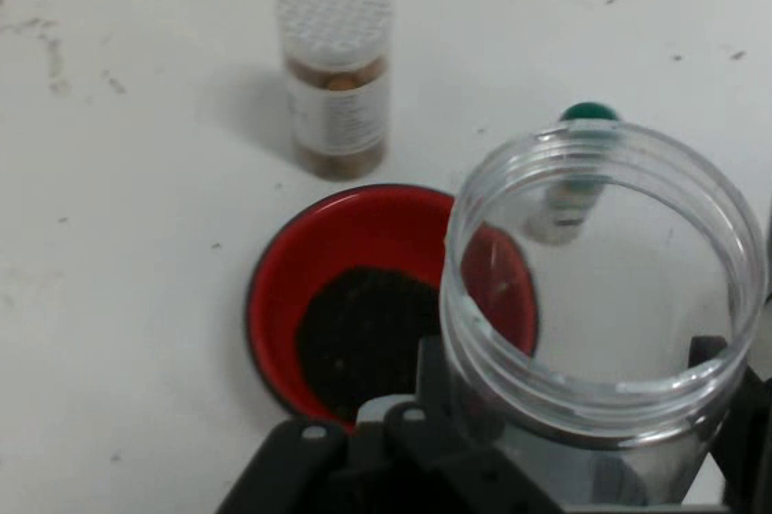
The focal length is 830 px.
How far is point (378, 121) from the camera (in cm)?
50.3
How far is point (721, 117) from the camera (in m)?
0.593
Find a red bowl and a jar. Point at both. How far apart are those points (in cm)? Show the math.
Red bowl: at (389, 227), depth ≈ 48.3 cm
Jar: at (334, 8), depth ≈ 45.2 cm
Offset in the image plane ≈ 11.9 cm
Depth offset = 48.3 - 45.2 = 3.1 cm
Distance = sqrt(offset in the image plane^2 + depth offset^2) = sqrt(11.9^2 + 3.1^2) = 12.3 cm
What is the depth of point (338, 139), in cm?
49.9
